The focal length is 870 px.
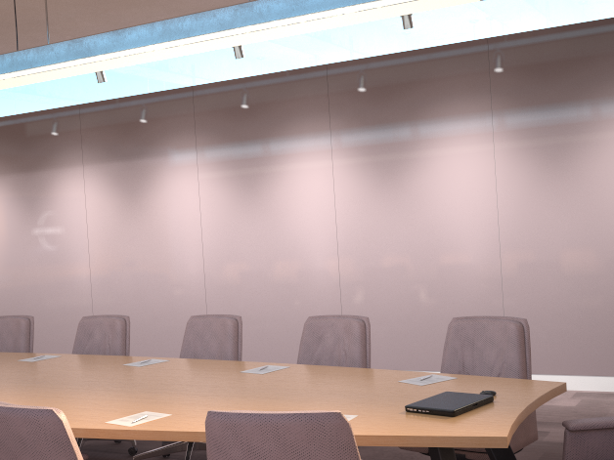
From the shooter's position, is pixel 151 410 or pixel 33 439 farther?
pixel 151 410

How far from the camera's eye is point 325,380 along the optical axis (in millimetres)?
4283

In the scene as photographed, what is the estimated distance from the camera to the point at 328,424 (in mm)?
2644

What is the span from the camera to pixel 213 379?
14.8ft

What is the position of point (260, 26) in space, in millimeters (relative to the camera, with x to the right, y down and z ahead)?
(-206, -901, 3849)

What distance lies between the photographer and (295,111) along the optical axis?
8.43 metres

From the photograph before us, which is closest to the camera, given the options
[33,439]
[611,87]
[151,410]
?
[33,439]

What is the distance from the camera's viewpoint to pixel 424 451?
175 inches

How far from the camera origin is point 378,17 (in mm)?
3748

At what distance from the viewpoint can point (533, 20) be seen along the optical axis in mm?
7676

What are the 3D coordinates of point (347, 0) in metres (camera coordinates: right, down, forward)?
(0.17, -0.96, 3.65)

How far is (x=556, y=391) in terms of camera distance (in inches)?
149

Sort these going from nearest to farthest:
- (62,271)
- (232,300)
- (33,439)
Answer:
(33,439), (232,300), (62,271)

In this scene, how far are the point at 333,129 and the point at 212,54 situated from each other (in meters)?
1.86

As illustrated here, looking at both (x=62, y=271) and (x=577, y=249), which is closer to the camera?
(x=577, y=249)

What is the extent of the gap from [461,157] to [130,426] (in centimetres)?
488

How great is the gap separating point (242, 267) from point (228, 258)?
19 cm

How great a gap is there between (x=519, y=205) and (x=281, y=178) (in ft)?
7.74

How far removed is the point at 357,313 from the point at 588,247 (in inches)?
86.2

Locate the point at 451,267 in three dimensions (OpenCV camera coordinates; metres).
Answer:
(1.28, 0.33, 7.75)

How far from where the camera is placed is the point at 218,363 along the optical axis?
5016 millimetres

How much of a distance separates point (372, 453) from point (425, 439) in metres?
2.70

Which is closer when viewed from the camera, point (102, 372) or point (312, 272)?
point (102, 372)
